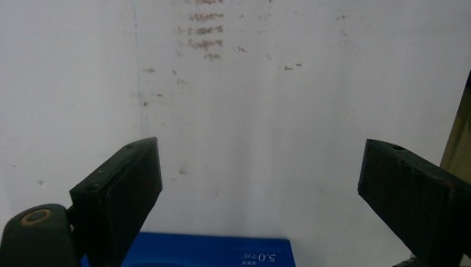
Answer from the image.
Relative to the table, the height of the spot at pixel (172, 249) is 2.3 centimetres.
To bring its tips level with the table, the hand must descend 12.0 centimetres.
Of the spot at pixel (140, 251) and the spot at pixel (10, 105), the spot at pixel (140, 251) is higher.
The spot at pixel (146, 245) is 1.9 centimetres above the table.
